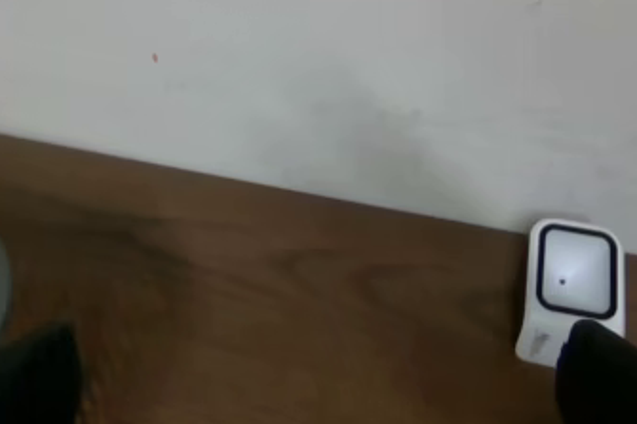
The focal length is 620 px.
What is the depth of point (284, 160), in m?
0.72
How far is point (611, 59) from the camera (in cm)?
52.8
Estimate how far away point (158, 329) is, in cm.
62.0
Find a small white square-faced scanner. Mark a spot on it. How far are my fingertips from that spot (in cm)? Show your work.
Where the fingertips would meet: pixel (308, 353), depth ≈ 9.5 cm
Small white square-faced scanner: pixel (579, 267), depth ≈ 58.4 cm
Ahead = object depth - fingertip depth = 58.4 - 9.5 = 48.9 cm
Right of the fingertips ≈ 25.2 cm
Down from the fingertips ≈ 9.1 cm
Straight-line distance = sqrt(ahead^2 + right^2 + down^2) = sqrt(48.9^2 + 25.2^2 + 9.1^2) = 55.8 cm
